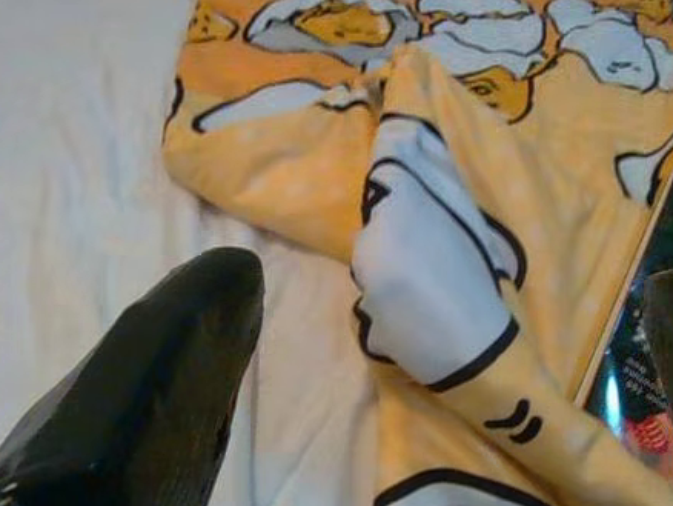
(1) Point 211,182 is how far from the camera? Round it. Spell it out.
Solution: thirty-eight centimetres
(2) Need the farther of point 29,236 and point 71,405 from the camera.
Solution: point 29,236
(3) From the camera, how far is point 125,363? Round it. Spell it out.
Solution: seven centimetres
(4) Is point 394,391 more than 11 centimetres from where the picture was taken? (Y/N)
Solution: Y
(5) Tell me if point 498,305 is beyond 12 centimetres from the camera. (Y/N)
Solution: Y
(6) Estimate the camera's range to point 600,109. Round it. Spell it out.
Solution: forty-eight centimetres
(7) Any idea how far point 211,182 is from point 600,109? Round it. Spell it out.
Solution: thirty-two centimetres
